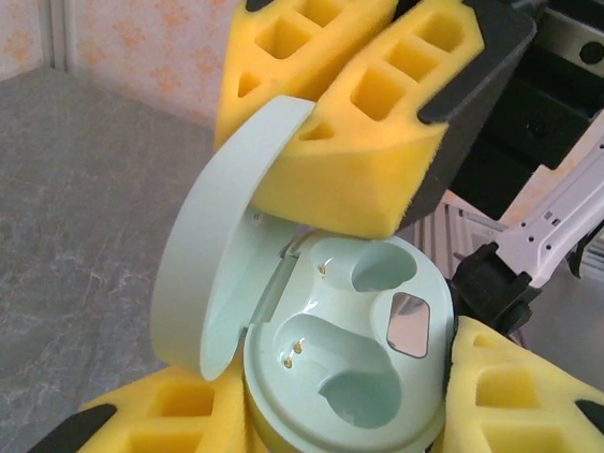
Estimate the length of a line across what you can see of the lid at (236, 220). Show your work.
Physical size ≈ 4.9 cm
Endpoints: (167, 362), (297, 99)
Size in the image = sqrt((297 - 167)^2 + (362 - 99)^2) = 293 px
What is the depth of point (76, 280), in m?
0.44
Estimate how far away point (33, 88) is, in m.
0.68
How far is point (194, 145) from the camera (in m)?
0.70
